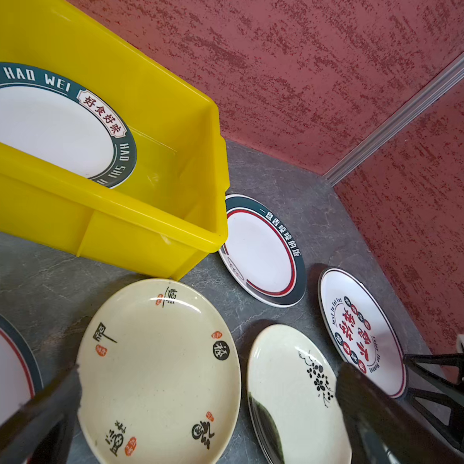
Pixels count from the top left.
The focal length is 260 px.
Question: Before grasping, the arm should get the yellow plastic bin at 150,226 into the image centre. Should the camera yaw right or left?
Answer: left

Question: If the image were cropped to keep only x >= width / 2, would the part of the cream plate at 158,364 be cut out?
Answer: yes

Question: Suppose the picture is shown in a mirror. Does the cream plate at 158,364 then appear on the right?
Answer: yes

